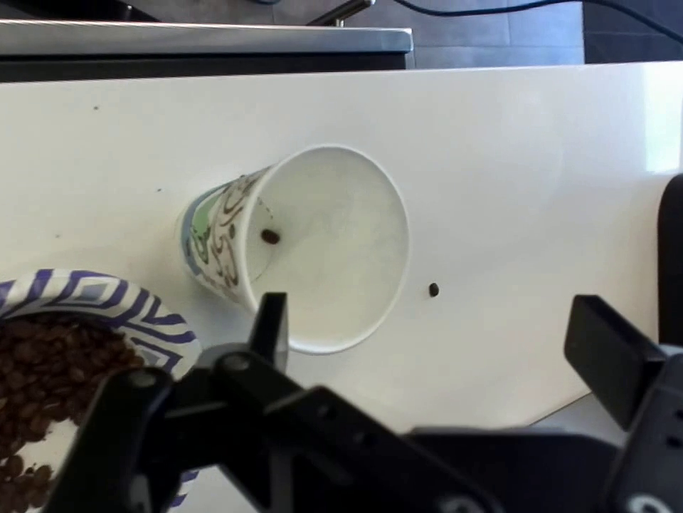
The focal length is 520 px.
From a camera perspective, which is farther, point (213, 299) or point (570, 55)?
point (570, 55)

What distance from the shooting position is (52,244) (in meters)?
0.257

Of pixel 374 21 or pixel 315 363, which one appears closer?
pixel 315 363

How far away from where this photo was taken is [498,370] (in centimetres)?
47.4

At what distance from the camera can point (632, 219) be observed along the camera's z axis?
23.37 inches

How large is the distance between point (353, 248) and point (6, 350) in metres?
0.170

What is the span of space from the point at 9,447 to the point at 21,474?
0.053 ft

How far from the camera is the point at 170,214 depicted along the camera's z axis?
0.290 m

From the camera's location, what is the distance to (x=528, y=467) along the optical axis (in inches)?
3.47

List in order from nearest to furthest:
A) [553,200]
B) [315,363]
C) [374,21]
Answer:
[315,363] < [553,200] < [374,21]

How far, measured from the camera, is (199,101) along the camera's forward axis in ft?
0.967

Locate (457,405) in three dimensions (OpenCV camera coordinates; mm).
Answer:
(98, 127, 445)

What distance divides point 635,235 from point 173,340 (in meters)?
0.543

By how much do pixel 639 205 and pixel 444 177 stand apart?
31.5 centimetres

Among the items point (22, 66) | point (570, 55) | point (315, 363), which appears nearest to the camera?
point (22, 66)

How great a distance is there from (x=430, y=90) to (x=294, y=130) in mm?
127

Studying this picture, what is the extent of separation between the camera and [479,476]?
0.277 ft

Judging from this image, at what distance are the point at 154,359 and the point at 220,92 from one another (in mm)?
155

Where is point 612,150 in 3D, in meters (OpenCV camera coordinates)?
(0.284, -0.111, 0.556)

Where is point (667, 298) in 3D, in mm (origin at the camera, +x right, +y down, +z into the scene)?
(393, 50, 641)

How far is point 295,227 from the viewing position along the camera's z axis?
0.299m

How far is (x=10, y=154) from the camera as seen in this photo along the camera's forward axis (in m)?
0.243
